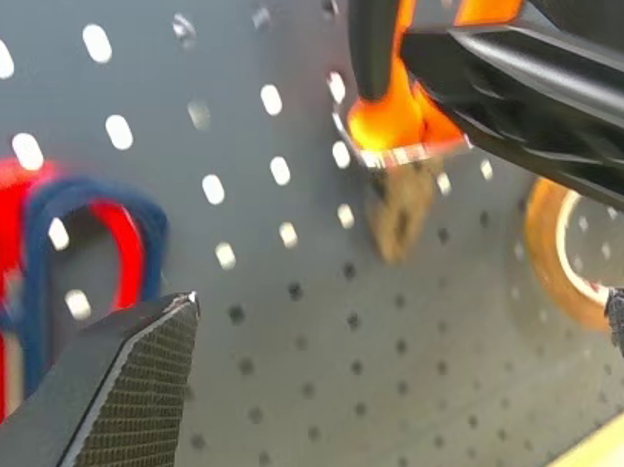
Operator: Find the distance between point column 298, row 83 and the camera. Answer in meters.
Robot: about 0.188 m
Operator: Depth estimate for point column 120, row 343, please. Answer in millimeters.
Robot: about 79 mm
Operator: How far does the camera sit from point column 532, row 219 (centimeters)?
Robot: about 26.3 cm
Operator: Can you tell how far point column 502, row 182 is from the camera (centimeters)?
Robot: about 24.9 cm
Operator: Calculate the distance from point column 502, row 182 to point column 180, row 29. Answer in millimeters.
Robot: about 145 mm
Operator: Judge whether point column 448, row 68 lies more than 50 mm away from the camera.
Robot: yes
